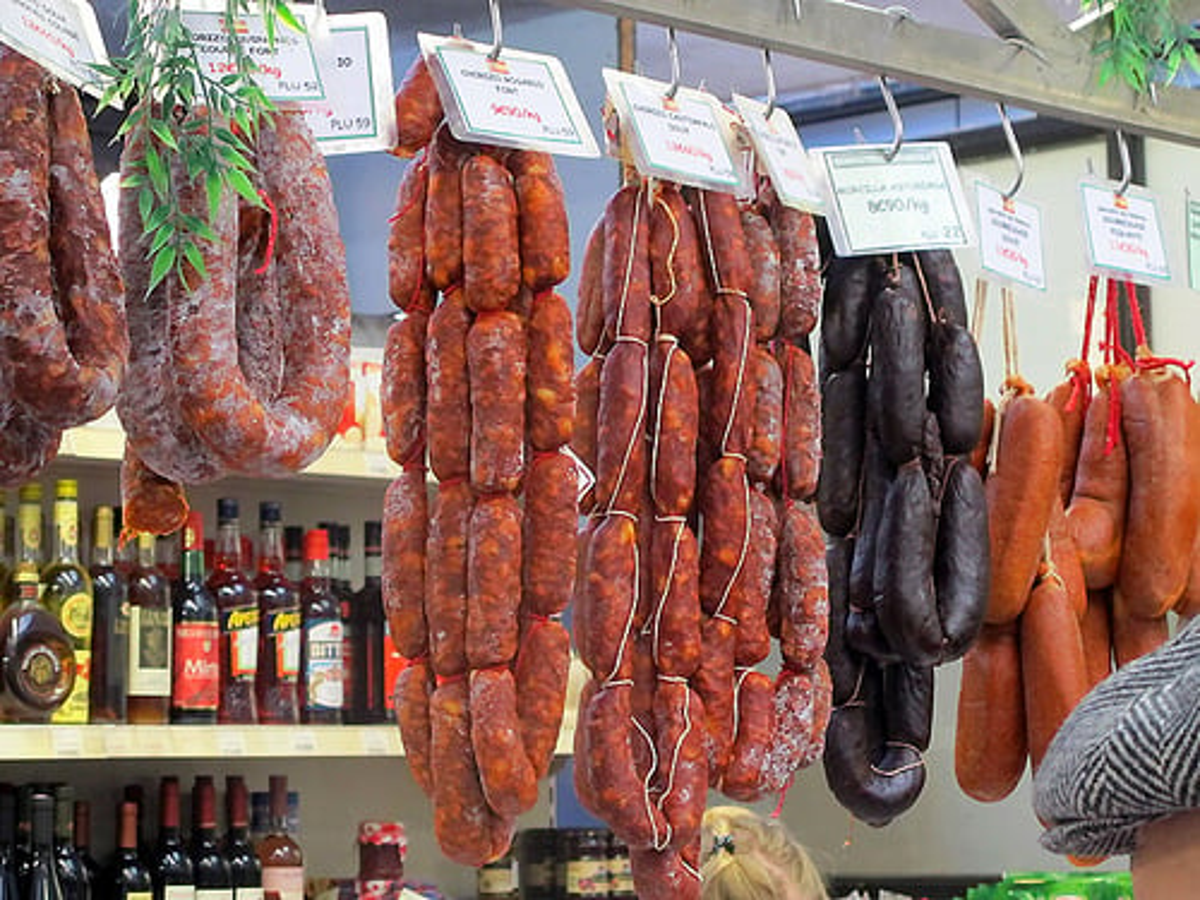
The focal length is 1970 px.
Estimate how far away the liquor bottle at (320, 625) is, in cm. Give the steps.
Edge pixels: (323, 527), (322, 723)
Real size ≈ 38.6 cm
Size in the image = √((323 − 322)² + (723 − 527)²) = 196 px
Depth = focal length × real size ÷ size in the image = 1970 × 38.6 ÷ 196 = 388.0 cm
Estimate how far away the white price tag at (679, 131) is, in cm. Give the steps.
Edge pixels: (602, 71), (737, 191)
Real size ≈ 21.5 cm
Size in the image = √((737 − 602)² + (191 − 71)²) = 181 px
Depth = focal length × real size ÷ size in the image = 1970 × 21.5 ÷ 181 = 234.0 cm
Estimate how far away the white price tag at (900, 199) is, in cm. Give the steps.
Edge pixels: (826, 215), (970, 215)
Real size ≈ 18.7 cm
Size in the image = 970 − 826 = 144 px
Depth = focal length × real size ÷ size in the image = 1970 × 18.7 ÷ 144 = 255.8 cm
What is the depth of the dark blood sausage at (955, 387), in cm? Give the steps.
Edge pixels: (957, 324), (957, 455)
Real size ≈ 17.3 cm
Size in the image = 455 − 324 = 131 px
Depth = focal length × real size ÷ size in the image = 1970 × 17.3 ÷ 131 = 260.2 cm
